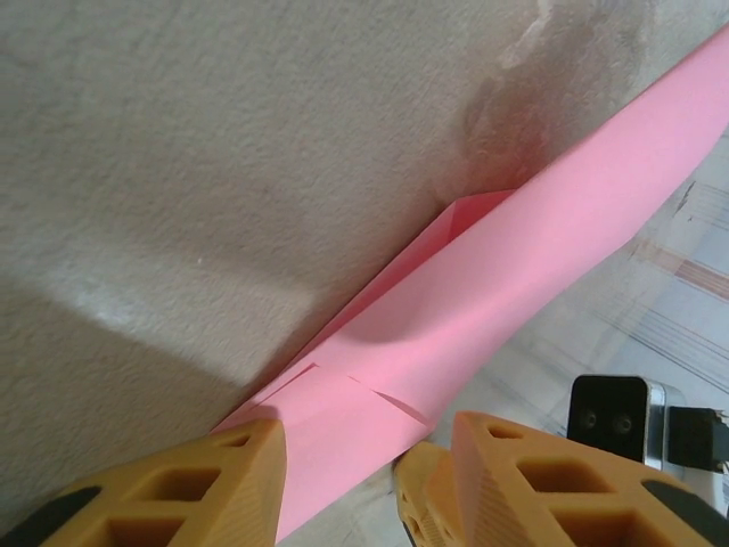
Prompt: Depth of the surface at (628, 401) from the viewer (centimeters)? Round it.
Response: About 19 cm.

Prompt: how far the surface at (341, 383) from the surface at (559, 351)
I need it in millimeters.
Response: About 232 mm.

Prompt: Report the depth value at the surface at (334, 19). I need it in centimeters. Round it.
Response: About 5 cm.

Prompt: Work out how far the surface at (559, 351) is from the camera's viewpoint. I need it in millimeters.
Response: About 288 mm.

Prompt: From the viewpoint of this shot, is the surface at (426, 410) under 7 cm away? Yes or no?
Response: No.

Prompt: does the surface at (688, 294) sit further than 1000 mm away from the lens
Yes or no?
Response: No.

